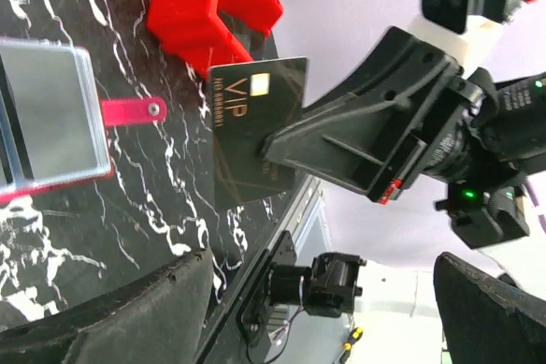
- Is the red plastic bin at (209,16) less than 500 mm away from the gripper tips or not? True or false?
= True
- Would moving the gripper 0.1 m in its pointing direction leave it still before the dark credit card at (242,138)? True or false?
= False
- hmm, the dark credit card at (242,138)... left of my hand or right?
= left
